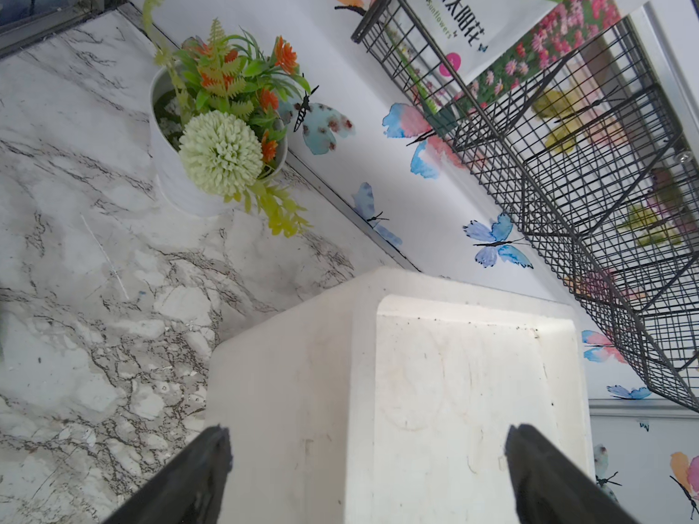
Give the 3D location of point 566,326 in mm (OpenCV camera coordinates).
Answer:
(213, 59, 295)

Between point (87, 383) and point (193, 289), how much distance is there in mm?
119

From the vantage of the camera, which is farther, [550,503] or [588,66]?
[588,66]

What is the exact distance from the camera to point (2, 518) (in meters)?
0.247

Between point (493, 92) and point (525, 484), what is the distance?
0.795ft

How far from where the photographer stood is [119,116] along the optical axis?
37.6 centimetres

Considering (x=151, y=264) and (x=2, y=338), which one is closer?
(x=2, y=338)

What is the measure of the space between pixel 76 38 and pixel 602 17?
52.1 centimetres

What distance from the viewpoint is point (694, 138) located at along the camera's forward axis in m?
0.294

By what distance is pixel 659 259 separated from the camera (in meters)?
0.416

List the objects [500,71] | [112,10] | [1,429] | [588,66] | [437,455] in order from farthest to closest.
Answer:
[112,10], [588,66], [1,429], [500,71], [437,455]

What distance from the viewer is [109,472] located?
0.937 ft

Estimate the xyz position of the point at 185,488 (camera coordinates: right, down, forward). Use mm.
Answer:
(-38, 50, 74)

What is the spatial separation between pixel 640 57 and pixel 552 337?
25.4 centimetres

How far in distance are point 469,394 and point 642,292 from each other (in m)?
0.419

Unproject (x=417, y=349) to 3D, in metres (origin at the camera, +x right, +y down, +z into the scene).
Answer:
(0.049, 0.058, 0.217)

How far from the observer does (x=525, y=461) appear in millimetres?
88

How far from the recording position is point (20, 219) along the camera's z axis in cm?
30.1

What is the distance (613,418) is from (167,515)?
1020 millimetres

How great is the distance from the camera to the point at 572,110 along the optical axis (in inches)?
13.06

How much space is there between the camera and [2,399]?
0.264 m

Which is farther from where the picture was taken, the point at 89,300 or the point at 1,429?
the point at 89,300

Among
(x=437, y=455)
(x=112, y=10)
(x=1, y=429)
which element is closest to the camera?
(x=437, y=455)
